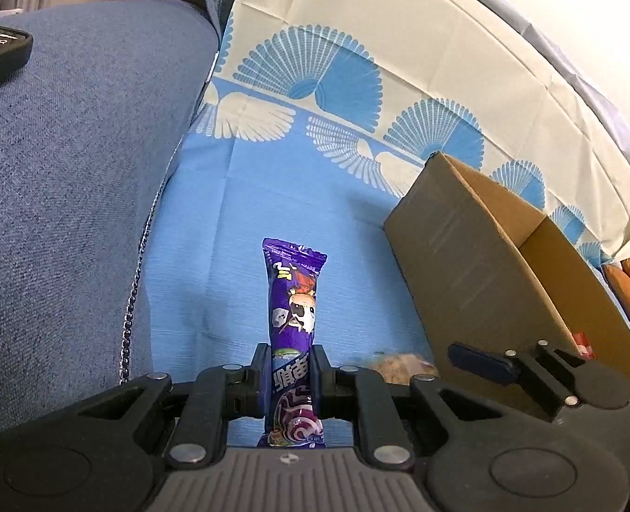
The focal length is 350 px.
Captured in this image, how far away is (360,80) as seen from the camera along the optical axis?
1.943ft

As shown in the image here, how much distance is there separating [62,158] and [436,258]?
1.149 feet

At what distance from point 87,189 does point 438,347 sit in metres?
0.33

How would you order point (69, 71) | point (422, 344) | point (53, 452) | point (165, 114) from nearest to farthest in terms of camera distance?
point (53, 452) → point (69, 71) → point (165, 114) → point (422, 344)

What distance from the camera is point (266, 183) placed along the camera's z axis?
42.7 centimetres

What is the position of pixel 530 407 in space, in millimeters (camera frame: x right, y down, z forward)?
(171, 116, 214)

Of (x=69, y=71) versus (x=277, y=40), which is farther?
(x=277, y=40)

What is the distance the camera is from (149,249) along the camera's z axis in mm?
273

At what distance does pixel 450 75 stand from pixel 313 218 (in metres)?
0.49

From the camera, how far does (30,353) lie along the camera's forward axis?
0.07m

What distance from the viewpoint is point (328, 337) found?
0.942 ft

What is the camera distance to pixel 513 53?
0.61m

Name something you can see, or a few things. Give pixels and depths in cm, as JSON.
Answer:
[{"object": "open cardboard box", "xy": [478, 255], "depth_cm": 30.8}, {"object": "blue sofa cushion", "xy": [45, 191], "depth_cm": 8.3}, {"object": "purple candy wrapper", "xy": [294, 302], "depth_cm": 16.6}, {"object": "blue-and-cream fan-patterned cloth", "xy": [347, 97], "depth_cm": 60.6}]

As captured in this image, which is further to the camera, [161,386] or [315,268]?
[315,268]

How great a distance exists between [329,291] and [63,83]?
0.28 meters

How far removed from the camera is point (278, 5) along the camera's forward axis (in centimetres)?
48.1

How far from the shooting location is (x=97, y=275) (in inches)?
4.76

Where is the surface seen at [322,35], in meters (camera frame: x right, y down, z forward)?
(0.020, -0.397, 0.532)
